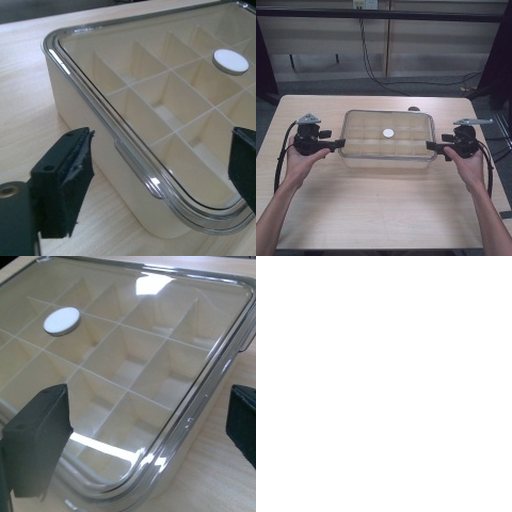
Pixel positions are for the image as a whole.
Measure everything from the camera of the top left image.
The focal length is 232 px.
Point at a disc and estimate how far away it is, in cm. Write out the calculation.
Pixel: (230, 61)
Edge pixels: (213, 53), (247, 70)
Size in pixels = √((247 − 213)² + (70 − 53)²) = 38 px
True size ≈ 3.5 cm
Distance = focal length × true size / size in pixels = 232 × 3.5 / 38 = 21.4 cm
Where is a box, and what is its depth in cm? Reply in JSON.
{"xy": [163, 219], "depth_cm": 14.9}
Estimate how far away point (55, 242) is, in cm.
16.9
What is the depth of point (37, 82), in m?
0.266
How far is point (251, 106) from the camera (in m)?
0.251
